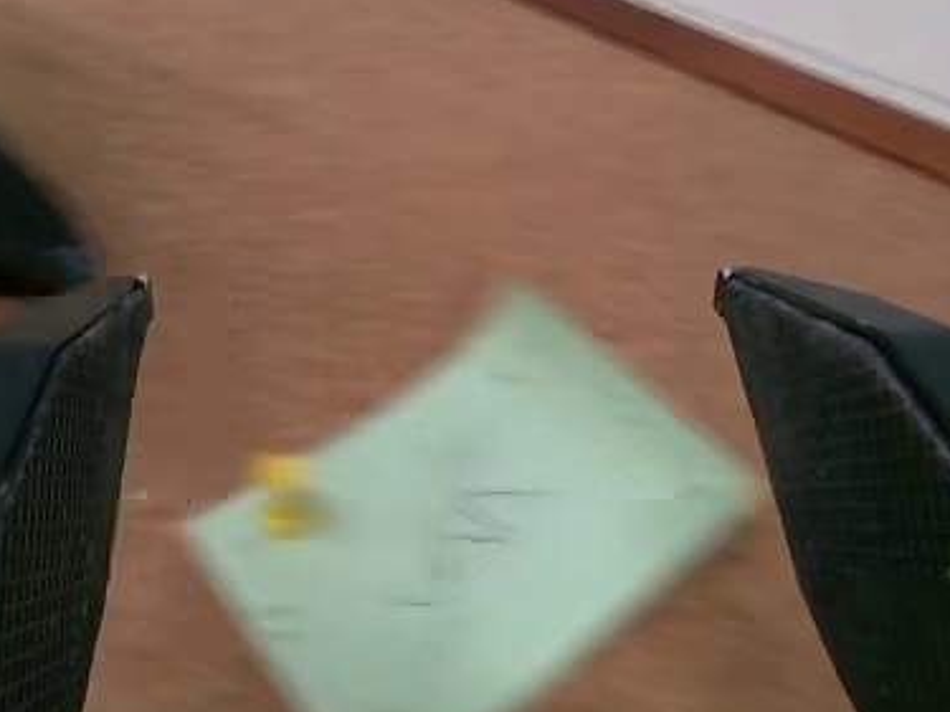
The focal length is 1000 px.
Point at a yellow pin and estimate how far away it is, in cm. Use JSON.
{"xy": [282, 490], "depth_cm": 16.1}
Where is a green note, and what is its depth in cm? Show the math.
Position in the image: (477, 523)
Opposite edges: (385, 405), (570, 665)
Size in pixels = sqrt((570 - 385)^2 + (665 - 405)^2) = 319 px
True size: about 5.1 cm
Depth = focal length * true size / size in pixels = 1000 * 5.1 / 319 = 16.0 cm
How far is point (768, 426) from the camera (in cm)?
9.6
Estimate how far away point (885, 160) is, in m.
0.221
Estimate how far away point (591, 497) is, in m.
0.162
